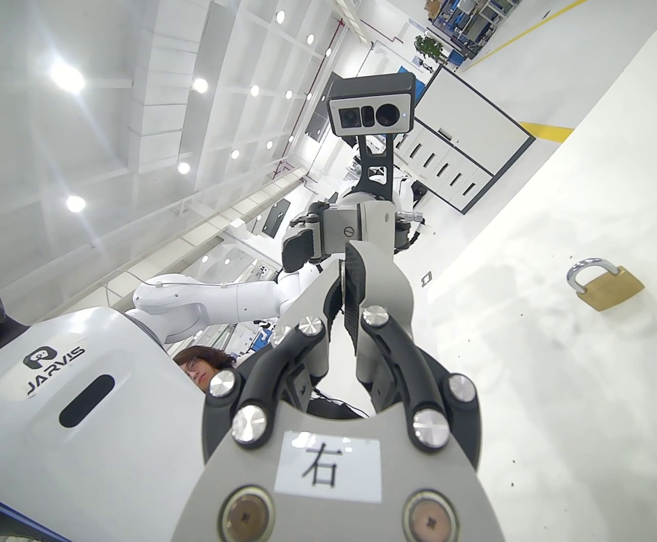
Between the key located at (342, 279) and the point at (184, 465), the object deeper in the scene is the point at (184, 465).
As for the brass padlock located at (605, 283) and the point at (463, 149), the farther away is the point at (463, 149).
Comparing the point at (318, 373) with the point at (155, 415), the object at greater depth is the point at (155, 415).
By my estimate, the point at (291, 206) is 5712 mm from the camera.
From the viewpoint of this photo, the point at (381, 190) is 268 mm away.
The point at (141, 485) appears at a camera distance of 261 mm.
